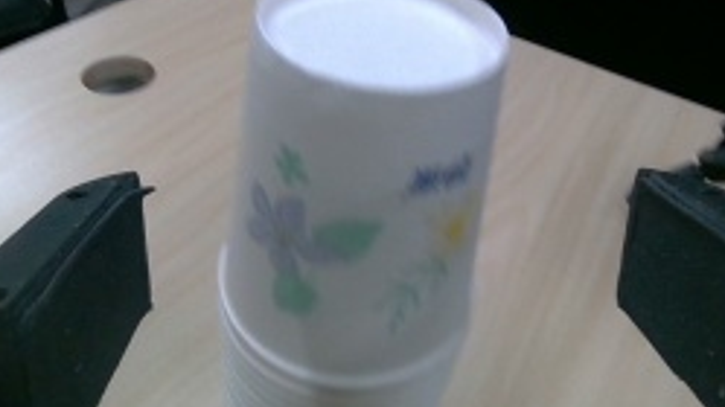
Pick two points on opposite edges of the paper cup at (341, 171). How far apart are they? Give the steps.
Physical size: about 5.3 cm
Edge pixels: (240, 156), (482, 192)
Size in the image = sqrt((482 - 240)^2 + (192 - 156)^2) = 245 px
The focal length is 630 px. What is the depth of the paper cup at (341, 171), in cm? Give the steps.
Distance from the camera = focal length * physical size / size in the image = 630 * 5.3 / 245 = 13.6 cm
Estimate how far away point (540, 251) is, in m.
0.337
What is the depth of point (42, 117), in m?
0.395
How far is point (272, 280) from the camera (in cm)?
14.7
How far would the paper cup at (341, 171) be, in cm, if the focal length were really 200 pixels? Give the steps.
Distance from the camera = focal length * physical size / size in the image = 200 * 5.3 / 245 = 4.3 cm
